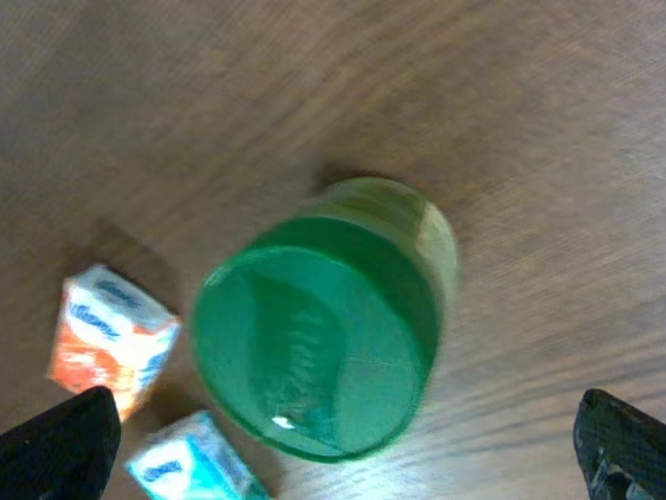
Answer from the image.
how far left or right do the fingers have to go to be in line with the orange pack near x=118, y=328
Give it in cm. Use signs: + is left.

+11.0

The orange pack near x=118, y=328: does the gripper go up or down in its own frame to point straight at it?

down

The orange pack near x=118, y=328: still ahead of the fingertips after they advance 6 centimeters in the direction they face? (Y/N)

Y

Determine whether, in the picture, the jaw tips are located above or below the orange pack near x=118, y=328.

below

